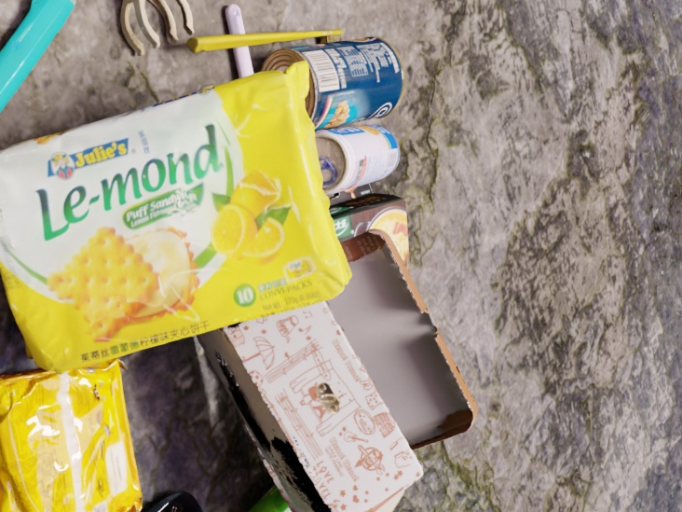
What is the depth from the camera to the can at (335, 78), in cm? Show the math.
Edges: (261, 70), (395, 51)
Actual size across the line of sight ~ 11.8 cm
Size in the image = sqrt((395 - 261)**2 + (70 - 51)**2) = 135 px
Focal length ~ 850 px
Depth = focal length * actual size / size in the image = 850 * 11.8 / 135 = 74.3 cm
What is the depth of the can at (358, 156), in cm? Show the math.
Edges: (318, 154), (400, 154)
Actual size across the line of sight ~ 7.1 cm
Size in the image = 400 - 318 = 82 px
Depth = focal length * actual size / size in the image = 850 * 7.1 / 82 = 73.6 cm
